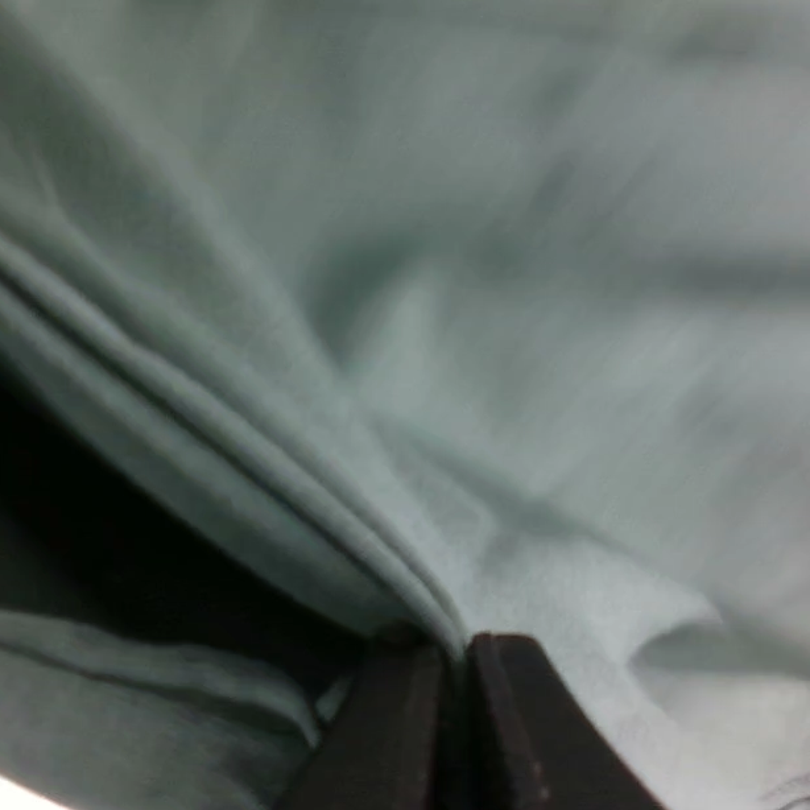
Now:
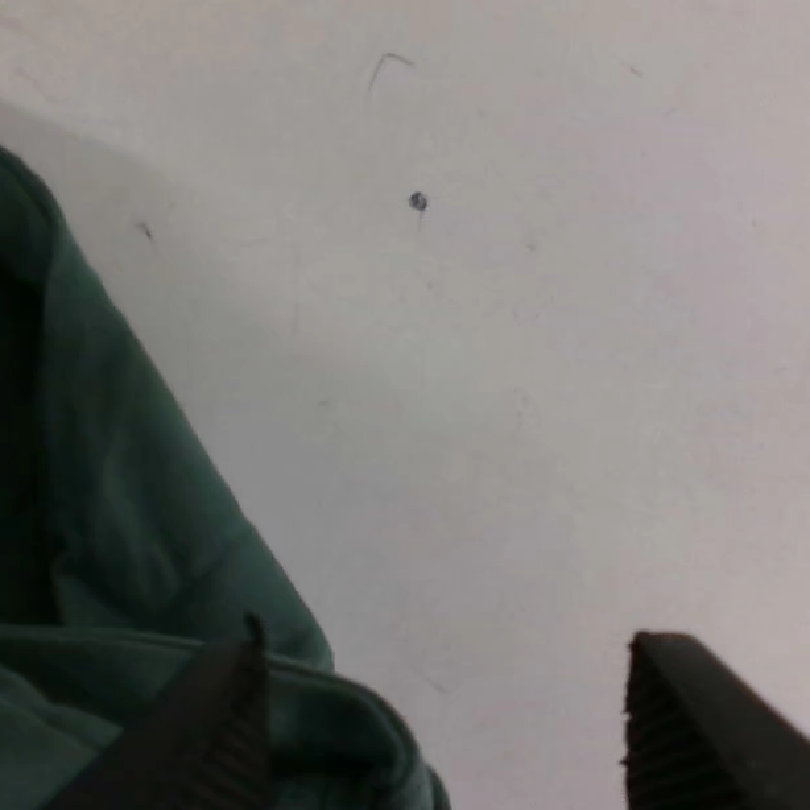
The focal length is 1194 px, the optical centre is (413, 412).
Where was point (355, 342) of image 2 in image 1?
out of view
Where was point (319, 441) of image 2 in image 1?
out of view
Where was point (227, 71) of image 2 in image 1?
out of view
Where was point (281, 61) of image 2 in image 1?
out of view
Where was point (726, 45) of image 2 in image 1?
out of view
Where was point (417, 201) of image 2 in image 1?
out of view
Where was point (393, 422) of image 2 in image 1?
out of view
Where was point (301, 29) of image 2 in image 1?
out of view
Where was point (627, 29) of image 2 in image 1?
out of view
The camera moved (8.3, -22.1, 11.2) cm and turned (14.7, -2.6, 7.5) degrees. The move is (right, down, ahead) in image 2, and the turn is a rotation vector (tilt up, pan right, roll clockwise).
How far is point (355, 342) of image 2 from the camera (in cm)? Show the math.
In image 1: out of view, so can't triangulate
Depth ≈ 19.7 cm
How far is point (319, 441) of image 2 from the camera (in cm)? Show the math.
In image 1: out of view, so can't triangulate
Depth ≈ 19.5 cm
